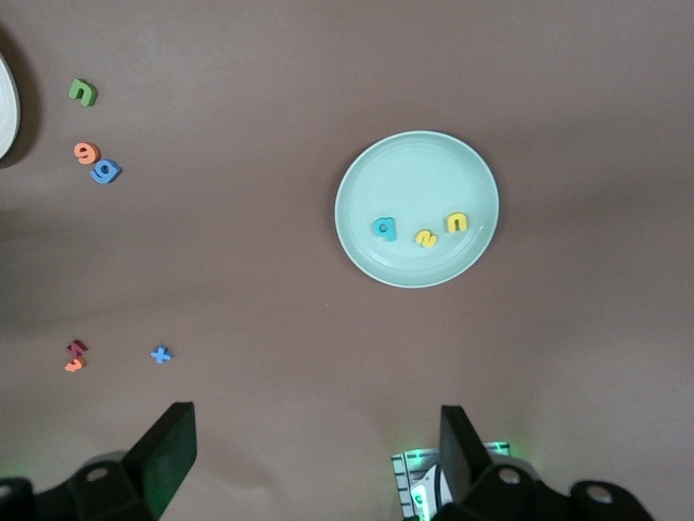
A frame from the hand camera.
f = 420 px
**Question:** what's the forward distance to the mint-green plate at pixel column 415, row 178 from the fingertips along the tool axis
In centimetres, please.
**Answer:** Roughly 36.4 cm.

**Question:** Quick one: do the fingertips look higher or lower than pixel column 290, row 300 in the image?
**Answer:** Lower.

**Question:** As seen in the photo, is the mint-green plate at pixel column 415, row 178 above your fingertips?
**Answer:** Yes.

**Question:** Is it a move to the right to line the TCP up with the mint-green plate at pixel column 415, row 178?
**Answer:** Yes.

